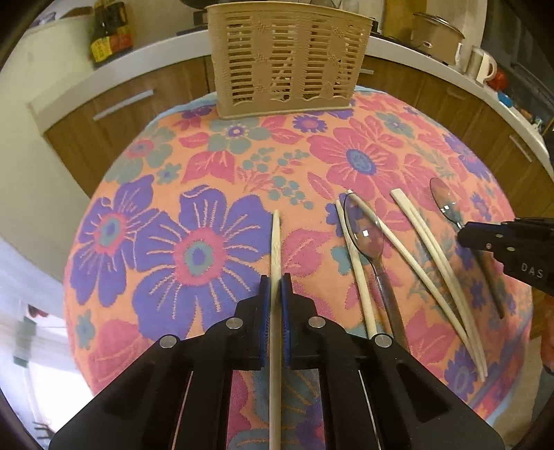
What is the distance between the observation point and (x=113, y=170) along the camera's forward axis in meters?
0.183

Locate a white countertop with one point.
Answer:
(145, 52)

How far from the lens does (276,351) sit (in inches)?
4.33

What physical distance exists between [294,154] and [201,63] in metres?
0.291

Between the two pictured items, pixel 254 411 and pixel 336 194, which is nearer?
pixel 254 411

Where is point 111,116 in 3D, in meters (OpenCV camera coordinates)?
(-0.334, -0.228, 0.286)

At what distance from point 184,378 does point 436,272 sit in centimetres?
18.2

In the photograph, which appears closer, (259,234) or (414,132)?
(259,234)

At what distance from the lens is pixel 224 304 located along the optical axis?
0.123 meters

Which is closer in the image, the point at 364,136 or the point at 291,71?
the point at 291,71

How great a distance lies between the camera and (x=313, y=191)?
0.560 feet

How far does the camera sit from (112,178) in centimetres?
17.7

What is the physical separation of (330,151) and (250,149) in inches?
3.17

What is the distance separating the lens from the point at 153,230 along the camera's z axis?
0.147 m

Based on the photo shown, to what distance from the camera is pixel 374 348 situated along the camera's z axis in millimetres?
60

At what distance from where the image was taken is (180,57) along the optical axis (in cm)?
24.8

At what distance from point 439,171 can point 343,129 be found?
0.443 feet

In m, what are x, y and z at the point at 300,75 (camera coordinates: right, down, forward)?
(0.027, -0.176, 0.197)
